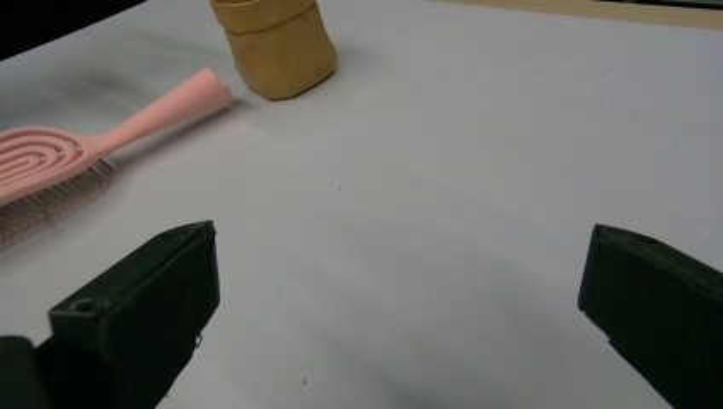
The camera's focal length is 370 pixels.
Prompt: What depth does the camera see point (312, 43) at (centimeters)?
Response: Looks like 29.1 centimeters.

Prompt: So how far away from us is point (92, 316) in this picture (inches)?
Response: About 2.1 inches from the camera.

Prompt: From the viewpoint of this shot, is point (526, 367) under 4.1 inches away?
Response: No.

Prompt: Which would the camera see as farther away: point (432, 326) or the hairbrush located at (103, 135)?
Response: The hairbrush located at (103, 135) is the farther one.

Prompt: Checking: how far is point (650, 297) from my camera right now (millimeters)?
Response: 69 millimeters.

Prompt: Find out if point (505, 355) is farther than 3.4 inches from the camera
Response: Yes.

